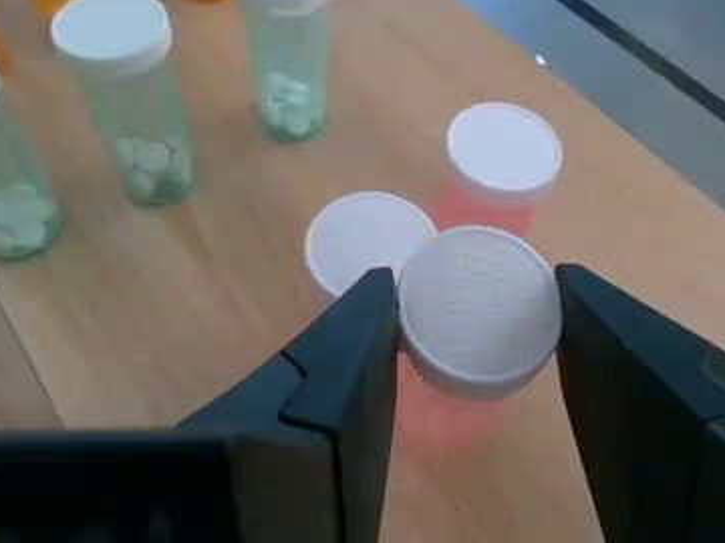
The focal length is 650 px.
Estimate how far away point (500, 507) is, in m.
0.156
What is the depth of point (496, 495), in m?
0.158
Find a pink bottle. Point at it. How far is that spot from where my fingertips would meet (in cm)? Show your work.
Where the fingertips would meet: pixel (483, 293), depth ≈ 10.9 cm
Pink bottle: pixel (502, 141), depth ≈ 14.6 cm
Ahead = object depth - fingertip depth = 14.6 - 10.9 = 3.7 cm
Right of the fingertips ≈ 0.8 cm
Down from the fingertips ≈ -2.8 cm
Straight-line distance = sqrt(ahead^2 + right^2 + down^2) = sqrt(3.7^2 + 0.8^2 + (-2.8)^2) = 4.7 cm
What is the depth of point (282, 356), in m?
0.073
